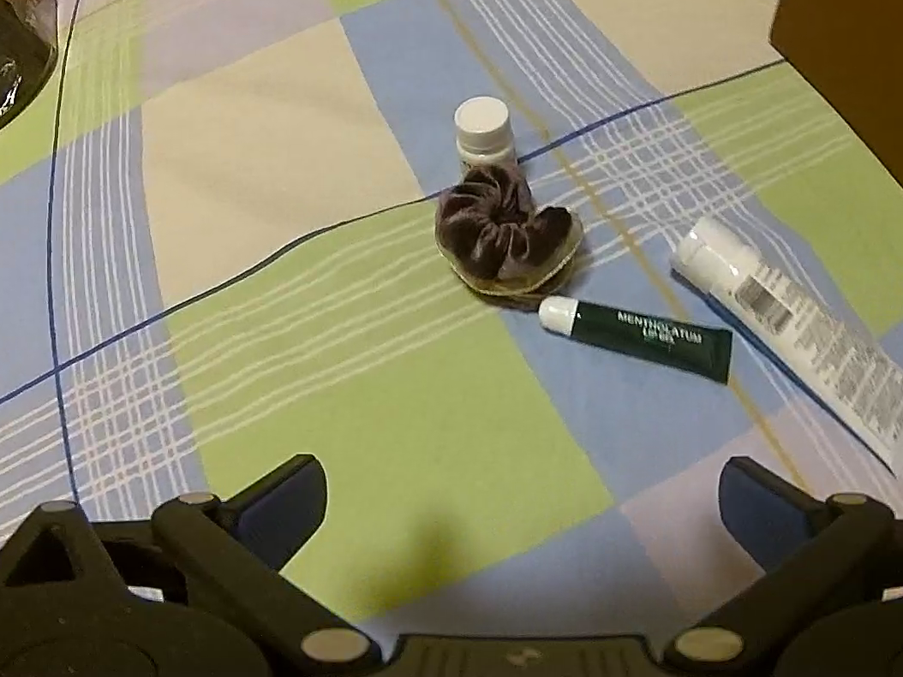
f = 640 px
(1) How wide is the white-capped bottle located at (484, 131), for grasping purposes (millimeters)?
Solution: 26 mm, roughly.
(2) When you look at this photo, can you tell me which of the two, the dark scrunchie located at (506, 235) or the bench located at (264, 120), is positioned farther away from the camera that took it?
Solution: I think the bench.
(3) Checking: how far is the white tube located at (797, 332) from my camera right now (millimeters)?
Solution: Its depth is about 250 mm.
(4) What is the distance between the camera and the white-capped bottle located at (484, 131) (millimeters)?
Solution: It's roughly 274 mm from the lens.
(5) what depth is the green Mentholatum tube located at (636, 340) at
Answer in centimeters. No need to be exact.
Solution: Roughly 26 cm from the viewpoint.
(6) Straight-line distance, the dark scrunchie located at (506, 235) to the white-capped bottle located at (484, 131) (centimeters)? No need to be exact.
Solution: 5 cm
